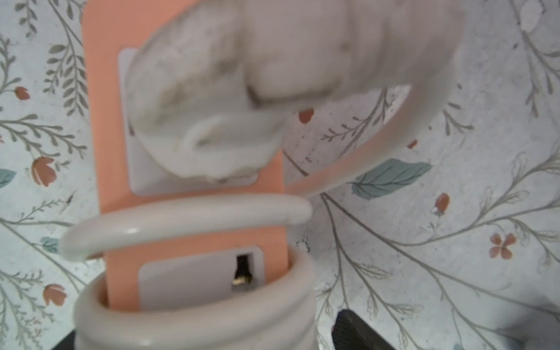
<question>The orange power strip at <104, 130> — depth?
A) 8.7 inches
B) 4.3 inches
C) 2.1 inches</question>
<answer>C) 2.1 inches</answer>
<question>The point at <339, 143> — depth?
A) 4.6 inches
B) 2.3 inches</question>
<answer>A) 4.6 inches</answer>
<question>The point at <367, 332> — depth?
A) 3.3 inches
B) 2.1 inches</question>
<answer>A) 3.3 inches</answer>
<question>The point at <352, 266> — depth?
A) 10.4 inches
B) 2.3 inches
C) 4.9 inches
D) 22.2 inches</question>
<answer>C) 4.9 inches</answer>
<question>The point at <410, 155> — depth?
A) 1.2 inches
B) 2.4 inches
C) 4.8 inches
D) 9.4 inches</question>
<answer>C) 4.8 inches</answer>
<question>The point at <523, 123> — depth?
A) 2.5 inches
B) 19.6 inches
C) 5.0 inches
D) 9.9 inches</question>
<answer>C) 5.0 inches</answer>
